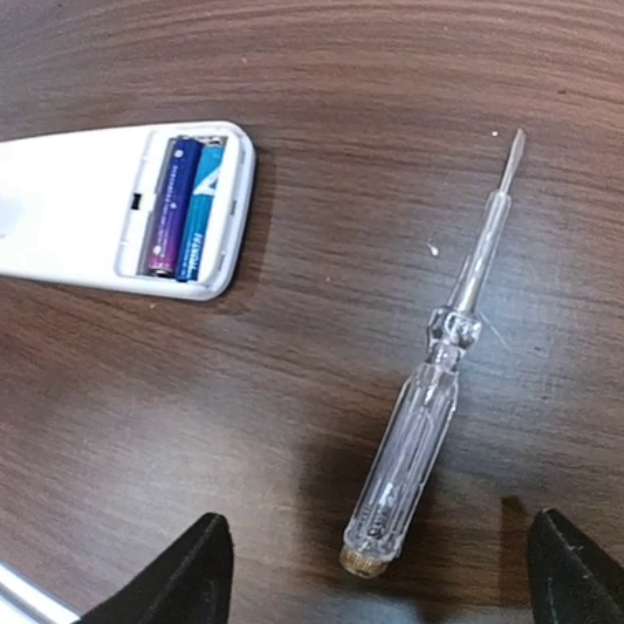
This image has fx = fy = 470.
Input: After turning this image 90 degrees to the left, is the blue battery seen at 211,154 in the bottom or top half?
Output: Bottom
Input: If the gripper moved sideways into the blue battery seen at 211,154, which side of the gripper, left or right, would lead into the contact, as the camera sees it?
Output: Left
Input: If a pan meant to centre the purple battery seen at 176,188 went the wrong way, which edge of the view would the purple battery seen at 176,188 drift toward, right or left?
Output: Left
